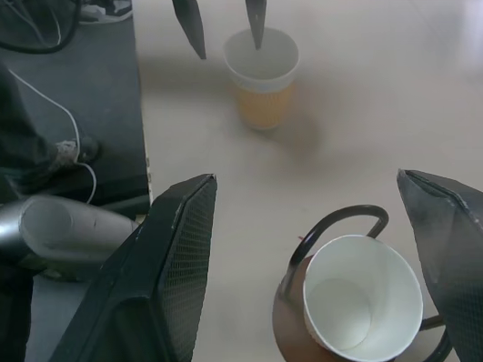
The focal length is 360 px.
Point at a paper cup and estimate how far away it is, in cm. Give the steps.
Pixel: (271, 95)
Opposite edges: (234, 85), (294, 69)
Apparent size = √((294 - 234)² + (85 - 69)²) = 62 px
Physical size ≈ 5.8 cm
Depth = focal length · physical size / apparent size = 360 · 5.8 / 62 = 33.7 cm
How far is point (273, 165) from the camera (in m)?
0.361
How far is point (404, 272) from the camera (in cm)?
22.3
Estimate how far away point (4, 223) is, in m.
0.384
